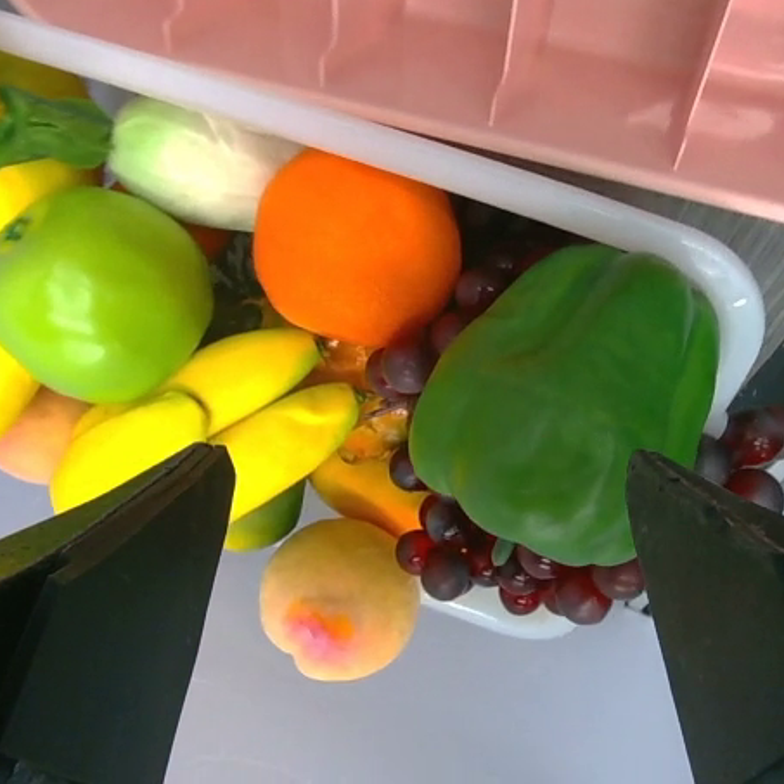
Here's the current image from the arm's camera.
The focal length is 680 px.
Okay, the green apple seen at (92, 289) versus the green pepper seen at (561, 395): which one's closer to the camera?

green pepper

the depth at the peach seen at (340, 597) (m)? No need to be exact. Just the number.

0.30

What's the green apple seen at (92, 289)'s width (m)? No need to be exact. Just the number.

0.07

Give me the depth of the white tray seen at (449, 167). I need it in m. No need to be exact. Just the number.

0.20

